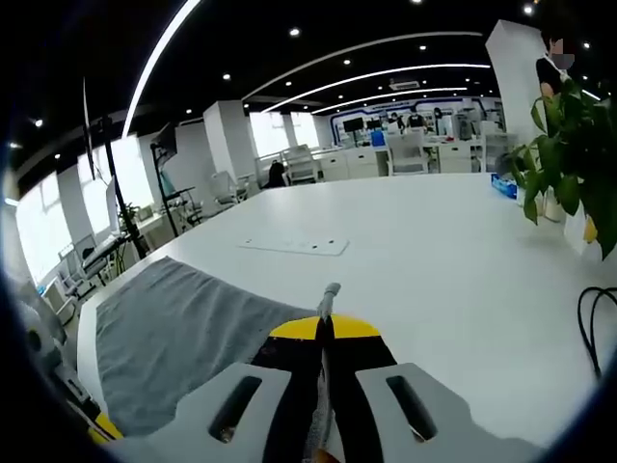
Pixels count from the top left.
What's the z-distance of pixel [314, 245] from the camera?
[A] 0.85 metres
[B] 0.41 metres
Answer: [B] 0.41 metres
depth check: pixel [403, 164] vs pixel [286, 313], which is farther
[A] pixel [403, 164]
[B] pixel [286, 313]
Answer: [A] pixel [403, 164]
How much distance lies between pixel [286, 313] and pixel [458, 279], point to point?
[A] 0.40 metres
[B] 0.23 metres
Answer: [B] 0.23 metres
